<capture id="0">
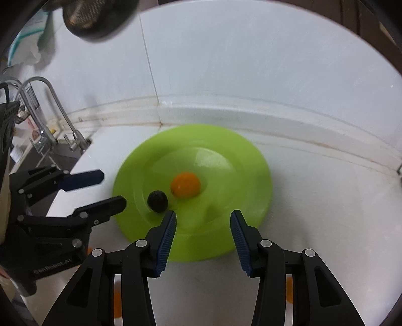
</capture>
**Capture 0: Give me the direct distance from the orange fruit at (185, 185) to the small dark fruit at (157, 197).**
Roughly 0.037 metres in a straight line.

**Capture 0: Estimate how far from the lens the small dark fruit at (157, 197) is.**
The camera is 0.174 metres from the small dark fruit at (157, 197).

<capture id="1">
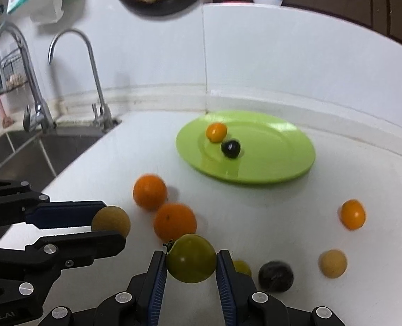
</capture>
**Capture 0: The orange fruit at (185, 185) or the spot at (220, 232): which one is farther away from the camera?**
The farther one is the orange fruit at (185, 185).

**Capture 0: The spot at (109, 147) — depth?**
Close to 0.289 metres.

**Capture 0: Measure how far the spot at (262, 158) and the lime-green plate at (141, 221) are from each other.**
0.182 metres

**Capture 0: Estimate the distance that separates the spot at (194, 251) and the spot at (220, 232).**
Straight line: 0.034 metres.

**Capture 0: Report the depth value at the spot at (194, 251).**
Close to 0.142 metres.

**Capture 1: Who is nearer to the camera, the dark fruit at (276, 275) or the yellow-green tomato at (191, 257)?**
The yellow-green tomato sits closer.

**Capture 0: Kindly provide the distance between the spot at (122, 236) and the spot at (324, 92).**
approx 0.382 metres

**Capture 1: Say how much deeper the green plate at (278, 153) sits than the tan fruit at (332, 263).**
0.168 metres farther.

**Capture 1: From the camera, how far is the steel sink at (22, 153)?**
Close to 0.498 metres.

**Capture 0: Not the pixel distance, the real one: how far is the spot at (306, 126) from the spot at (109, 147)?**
Around 0.398 metres, point to point.

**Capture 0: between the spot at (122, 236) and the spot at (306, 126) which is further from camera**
The spot at (306, 126).

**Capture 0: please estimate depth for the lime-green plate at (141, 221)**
0.171 metres, roughly.

